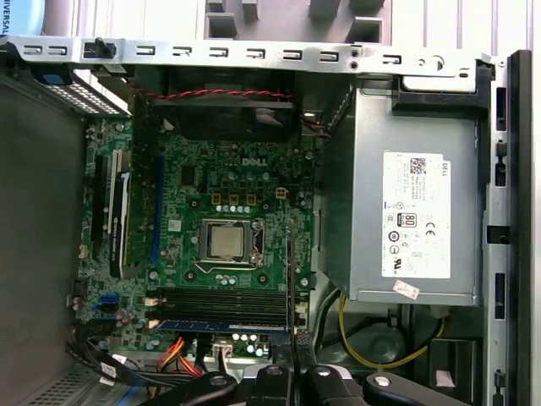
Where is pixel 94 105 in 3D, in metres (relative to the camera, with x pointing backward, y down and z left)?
(-0.322, -0.098, 0.169)

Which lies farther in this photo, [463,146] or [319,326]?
[319,326]

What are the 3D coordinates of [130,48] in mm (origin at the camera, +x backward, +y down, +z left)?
(-199, -95, 83)

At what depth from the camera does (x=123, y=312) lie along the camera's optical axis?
0.344 m

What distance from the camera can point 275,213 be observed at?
349 millimetres

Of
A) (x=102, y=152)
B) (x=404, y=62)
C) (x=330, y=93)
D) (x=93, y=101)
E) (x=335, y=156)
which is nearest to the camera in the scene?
(x=404, y=62)

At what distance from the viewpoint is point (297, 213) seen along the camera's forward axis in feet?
1.149

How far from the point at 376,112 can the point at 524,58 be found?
8.9 cm

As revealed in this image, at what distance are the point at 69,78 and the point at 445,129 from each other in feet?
0.834

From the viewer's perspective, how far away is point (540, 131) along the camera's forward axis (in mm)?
191

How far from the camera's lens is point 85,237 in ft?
1.150

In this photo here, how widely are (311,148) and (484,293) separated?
0.687 feet

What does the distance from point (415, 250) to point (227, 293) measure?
19.8cm

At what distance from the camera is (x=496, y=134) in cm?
20.1

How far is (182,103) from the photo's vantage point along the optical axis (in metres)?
0.212

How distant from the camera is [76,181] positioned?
344 mm

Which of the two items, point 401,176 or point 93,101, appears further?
point 93,101

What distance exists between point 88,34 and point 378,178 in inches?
14.41

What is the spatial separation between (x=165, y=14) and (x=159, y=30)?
0.062ft

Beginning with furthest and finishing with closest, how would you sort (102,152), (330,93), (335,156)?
(102,152) → (335,156) → (330,93)

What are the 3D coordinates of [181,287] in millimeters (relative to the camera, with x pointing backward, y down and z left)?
(-345, 83, 90)

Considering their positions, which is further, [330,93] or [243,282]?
[243,282]

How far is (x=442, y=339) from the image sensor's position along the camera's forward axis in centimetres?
20.7
